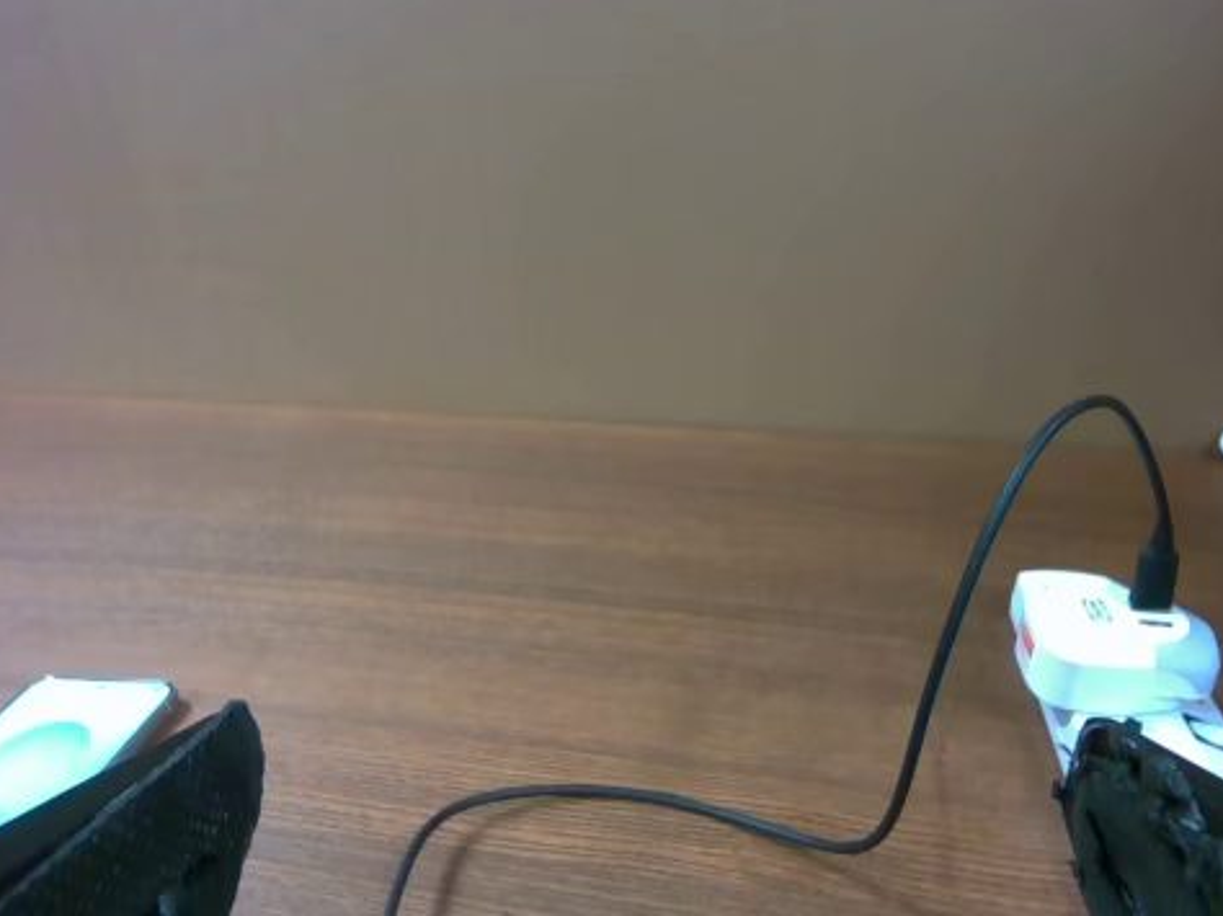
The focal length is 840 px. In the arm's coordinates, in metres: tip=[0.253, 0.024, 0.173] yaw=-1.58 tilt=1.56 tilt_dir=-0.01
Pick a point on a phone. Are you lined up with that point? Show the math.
Phone: at (73, 723)
Where the gripper would land if lowered vertically: below the picture
Gap right in the picture ≈ -0.247 m
Gap up in the picture ≈ 0.190 m
Picture right, in the arm's axes = (cos(yaw), sin(yaw)) = (cos(-1.58), sin(-1.58)) = (-0.009, -1.000)
Picture up, in the arm's axes = (-sin(yaw), cos(yaw)) = (1.000, -0.009)
Move = gap right × picture right + gap up × picture up = -0.247 × (-0.009, -1.000) + 0.190 × (1.000, -0.009) = (0.192, 0.245) m
Target = tip + move = (0.253, 0.024) + (0.192, 0.245) = (0.445, 0.269) m
Distance to move = √(0.192² + 0.245²) = 0.311 m
Lined up (within 0.02 m)? 0.311 ≥ 0.02, so no
